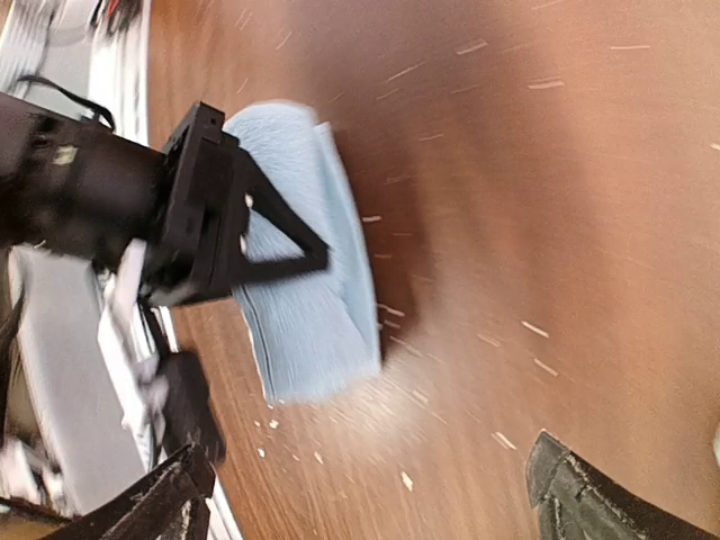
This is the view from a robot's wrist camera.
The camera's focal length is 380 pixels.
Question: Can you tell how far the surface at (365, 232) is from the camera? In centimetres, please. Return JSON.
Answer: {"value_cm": 22.8}

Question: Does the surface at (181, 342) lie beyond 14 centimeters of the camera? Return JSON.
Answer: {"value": true}

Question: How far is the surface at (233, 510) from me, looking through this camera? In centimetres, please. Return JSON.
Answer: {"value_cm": 28.8}

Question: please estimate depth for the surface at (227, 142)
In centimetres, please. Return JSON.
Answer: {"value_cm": 15.0}

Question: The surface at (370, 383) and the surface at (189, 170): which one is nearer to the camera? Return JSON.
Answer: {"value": "surface at (189, 170)"}

